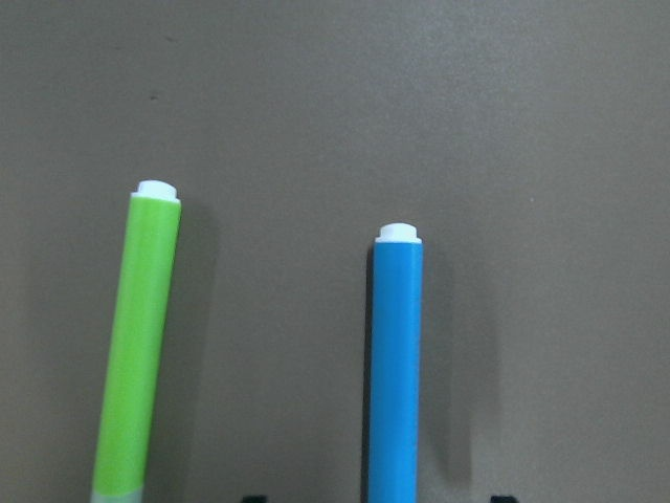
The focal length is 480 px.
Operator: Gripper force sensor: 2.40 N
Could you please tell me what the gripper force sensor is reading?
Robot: The gripper force sensor is reading 2.40 N.
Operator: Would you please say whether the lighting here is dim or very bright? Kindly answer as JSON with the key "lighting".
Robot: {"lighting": "dim"}
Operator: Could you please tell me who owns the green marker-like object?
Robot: Sorry, I can't tell from a photo.
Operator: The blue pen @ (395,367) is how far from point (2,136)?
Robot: 0.148 m.
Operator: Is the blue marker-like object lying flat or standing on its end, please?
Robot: Lying flat.
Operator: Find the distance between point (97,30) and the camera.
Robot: 0.162 m.
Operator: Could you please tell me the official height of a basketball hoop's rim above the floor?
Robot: 10 feet (about 3.05 m).
